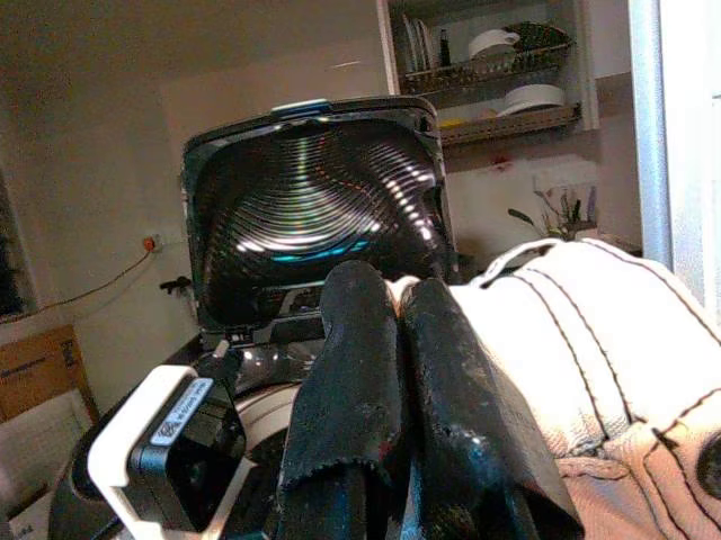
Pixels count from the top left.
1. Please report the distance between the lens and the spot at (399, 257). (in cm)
75.8 cm.
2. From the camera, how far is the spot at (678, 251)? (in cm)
31.7 cm.
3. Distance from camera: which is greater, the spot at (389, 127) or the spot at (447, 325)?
The spot at (389, 127).
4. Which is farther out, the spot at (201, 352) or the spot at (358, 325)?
The spot at (201, 352).
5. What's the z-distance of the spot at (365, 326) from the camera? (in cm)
7.0 cm.
